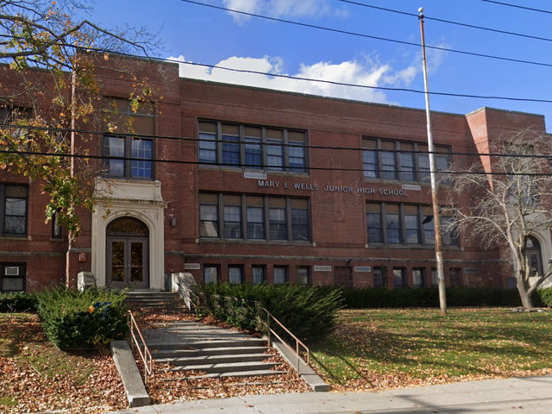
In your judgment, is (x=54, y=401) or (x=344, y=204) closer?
(x=54, y=401)

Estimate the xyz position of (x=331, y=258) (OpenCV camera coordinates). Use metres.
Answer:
(2.96, 2.74, 29.44)

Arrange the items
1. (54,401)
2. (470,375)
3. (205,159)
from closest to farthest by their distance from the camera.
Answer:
(54,401) < (470,375) < (205,159)

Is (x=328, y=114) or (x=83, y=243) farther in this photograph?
(x=328, y=114)

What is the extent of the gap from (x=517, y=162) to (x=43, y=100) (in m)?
22.6

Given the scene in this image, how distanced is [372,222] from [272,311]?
16915mm

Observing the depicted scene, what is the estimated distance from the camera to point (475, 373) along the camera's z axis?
47.2ft

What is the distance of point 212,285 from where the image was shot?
19065mm

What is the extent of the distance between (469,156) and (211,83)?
53.0 feet

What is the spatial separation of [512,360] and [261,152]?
55.1ft

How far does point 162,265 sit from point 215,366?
1146 centimetres

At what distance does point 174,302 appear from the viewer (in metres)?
21.0

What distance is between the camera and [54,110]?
23908 mm

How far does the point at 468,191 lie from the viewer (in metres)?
33.4

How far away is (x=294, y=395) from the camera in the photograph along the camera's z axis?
11792 millimetres

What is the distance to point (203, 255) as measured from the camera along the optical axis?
26.6m

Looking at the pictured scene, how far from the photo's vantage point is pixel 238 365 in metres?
13.4

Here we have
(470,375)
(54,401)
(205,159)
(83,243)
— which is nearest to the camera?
(54,401)

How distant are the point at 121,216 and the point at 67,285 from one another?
3732 mm

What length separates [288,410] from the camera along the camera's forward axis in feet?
34.5

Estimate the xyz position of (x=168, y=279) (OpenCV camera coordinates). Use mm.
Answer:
(-4715, 3199, 23988)

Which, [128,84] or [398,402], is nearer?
[398,402]

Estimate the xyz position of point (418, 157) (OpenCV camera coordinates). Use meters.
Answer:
(8.57, -2.98, 33.32)
